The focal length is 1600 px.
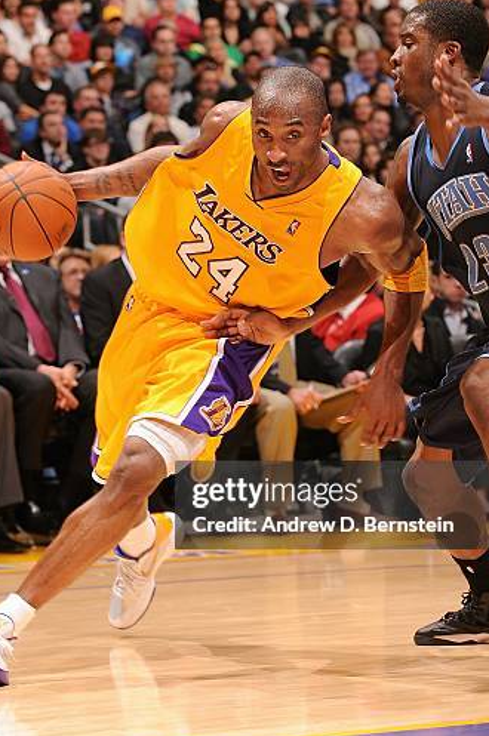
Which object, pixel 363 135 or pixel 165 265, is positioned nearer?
pixel 165 265

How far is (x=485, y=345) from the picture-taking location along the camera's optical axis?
5460 mm

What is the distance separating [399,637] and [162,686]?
4.34ft

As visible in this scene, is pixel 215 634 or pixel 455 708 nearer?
pixel 455 708

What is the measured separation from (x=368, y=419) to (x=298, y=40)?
11927mm

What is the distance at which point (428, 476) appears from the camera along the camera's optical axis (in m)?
5.75

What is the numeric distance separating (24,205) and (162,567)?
341 cm

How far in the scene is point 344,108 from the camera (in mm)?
15533

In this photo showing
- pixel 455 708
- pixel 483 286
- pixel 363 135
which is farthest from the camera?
pixel 363 135

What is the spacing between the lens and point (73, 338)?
966 centimetres

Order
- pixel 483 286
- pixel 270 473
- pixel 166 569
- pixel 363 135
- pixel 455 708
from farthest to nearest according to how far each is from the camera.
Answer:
pixel 363 135, pixel 270 473, pixel 166 569, pixel 483 286, pixel 455 708

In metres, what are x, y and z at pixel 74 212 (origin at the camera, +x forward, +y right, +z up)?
(5.36, -0.57, 0.52)

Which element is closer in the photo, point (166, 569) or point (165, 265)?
point (165, 265)

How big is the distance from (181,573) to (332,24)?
10.7 meters

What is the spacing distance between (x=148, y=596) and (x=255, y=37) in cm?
1072

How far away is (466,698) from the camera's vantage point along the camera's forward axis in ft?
15.5

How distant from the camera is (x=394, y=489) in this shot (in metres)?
9.83

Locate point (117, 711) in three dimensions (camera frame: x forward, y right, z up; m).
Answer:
(4.52, -0.36, -0.97)

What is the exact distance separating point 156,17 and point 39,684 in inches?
465

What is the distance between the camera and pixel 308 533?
9704mm

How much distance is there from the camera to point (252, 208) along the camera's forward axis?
17.6 ft

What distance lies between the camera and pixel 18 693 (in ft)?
15.7

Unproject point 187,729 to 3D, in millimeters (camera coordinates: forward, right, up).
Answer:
(4263, -151, -958)
